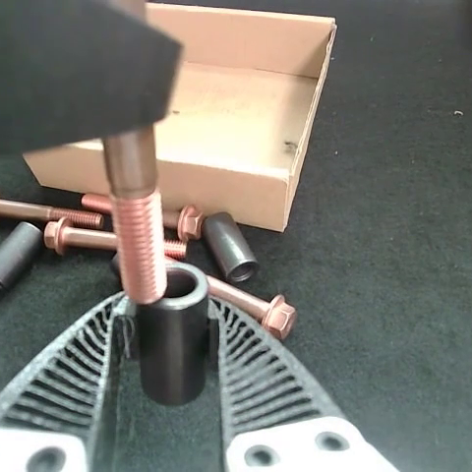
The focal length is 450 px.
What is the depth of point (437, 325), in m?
0.204
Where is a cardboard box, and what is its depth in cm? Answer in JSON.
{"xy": [198, 188], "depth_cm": 23.1}
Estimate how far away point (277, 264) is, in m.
0.234
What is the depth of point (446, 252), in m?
0.227
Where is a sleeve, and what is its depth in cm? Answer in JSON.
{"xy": [170, 359], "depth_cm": 11.5}
